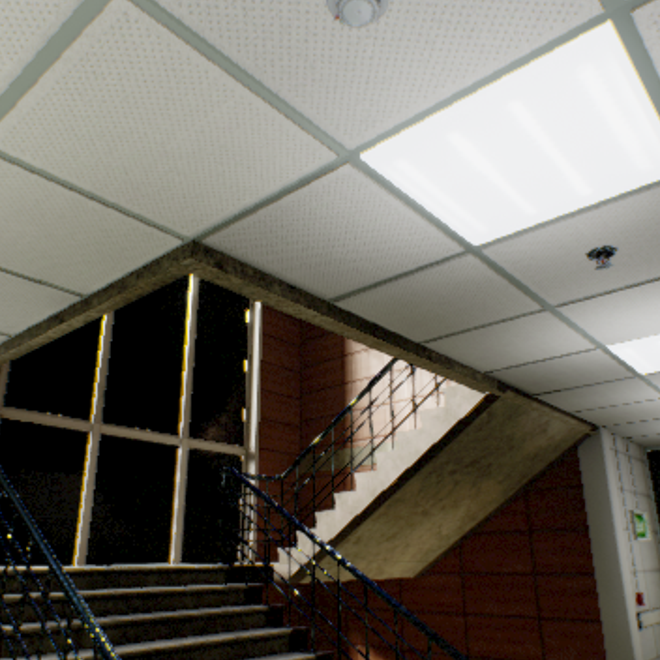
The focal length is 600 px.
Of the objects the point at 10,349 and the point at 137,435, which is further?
the point at 137,435

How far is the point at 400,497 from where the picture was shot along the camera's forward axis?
6.09 m

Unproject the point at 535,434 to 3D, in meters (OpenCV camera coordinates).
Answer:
(2.24, 1.15, 6.45)

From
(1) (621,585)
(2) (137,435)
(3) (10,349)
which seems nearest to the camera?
(3) (10,349)

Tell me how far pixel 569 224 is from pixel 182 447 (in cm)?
707

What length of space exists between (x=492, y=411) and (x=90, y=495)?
5092mm

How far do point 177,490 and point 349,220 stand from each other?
22.1 feet

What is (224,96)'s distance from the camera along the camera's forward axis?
6.84ft

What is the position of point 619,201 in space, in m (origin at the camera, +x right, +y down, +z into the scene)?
(1.29, -0.56, 2.69)

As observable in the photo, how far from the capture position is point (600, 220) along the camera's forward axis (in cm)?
283

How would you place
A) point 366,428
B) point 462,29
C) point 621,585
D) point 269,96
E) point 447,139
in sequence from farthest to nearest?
point 366,428 > point 621,585 > point 447,139 > point 269,96 > point 462,29

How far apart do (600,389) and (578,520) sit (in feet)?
7.58

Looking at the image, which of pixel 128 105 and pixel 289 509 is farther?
pixel 289 509

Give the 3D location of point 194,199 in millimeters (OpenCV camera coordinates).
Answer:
(-592, -561, 2656)

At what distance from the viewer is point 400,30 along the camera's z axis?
184 cm

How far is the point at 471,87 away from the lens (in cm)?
207

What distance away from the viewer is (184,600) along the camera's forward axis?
5015 millimetres

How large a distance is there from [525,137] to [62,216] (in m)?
2.02

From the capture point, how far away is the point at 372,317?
3926mm

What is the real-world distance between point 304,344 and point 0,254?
8063mm

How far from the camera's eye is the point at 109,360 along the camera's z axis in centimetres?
825

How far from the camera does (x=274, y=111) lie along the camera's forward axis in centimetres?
215

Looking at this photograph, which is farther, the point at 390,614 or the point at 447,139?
the point at 390,614
